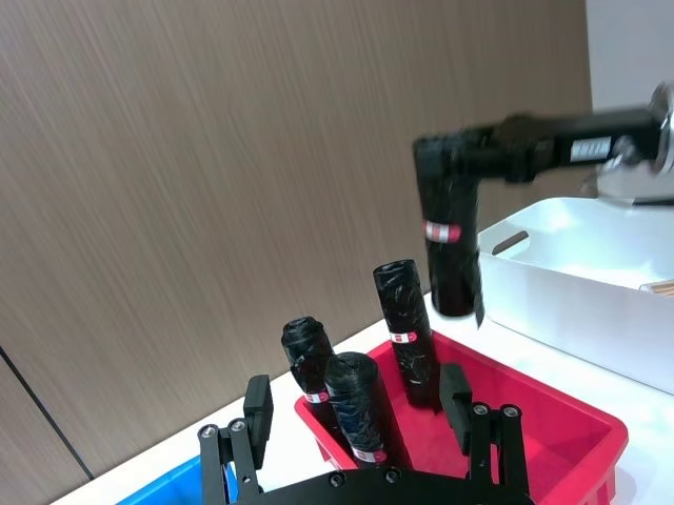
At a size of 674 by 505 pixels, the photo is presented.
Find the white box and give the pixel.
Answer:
(569, 274)

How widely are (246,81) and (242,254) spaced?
0.707ft

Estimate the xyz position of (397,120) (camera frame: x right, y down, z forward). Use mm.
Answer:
(87, -185, 610)

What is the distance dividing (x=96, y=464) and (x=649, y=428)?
1.960ft

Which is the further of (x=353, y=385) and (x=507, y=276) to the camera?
(x=507, y=276)

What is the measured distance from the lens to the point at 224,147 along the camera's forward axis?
509mm

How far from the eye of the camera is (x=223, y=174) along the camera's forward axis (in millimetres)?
513

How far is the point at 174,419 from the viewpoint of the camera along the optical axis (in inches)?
21.15

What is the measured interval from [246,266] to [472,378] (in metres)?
0.305

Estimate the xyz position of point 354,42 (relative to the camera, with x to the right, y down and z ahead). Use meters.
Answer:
(0.021, -0.275, 0.558)

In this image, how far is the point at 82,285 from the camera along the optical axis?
1.522 feet

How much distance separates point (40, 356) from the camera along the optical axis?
17.96 inches

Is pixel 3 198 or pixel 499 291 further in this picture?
pixel 499 291

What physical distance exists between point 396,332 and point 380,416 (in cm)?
14.4

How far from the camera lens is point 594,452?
0.282m

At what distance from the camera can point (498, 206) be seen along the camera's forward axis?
734 millimetres

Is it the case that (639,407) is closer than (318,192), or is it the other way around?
(639,407)

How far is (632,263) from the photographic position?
1.792ft
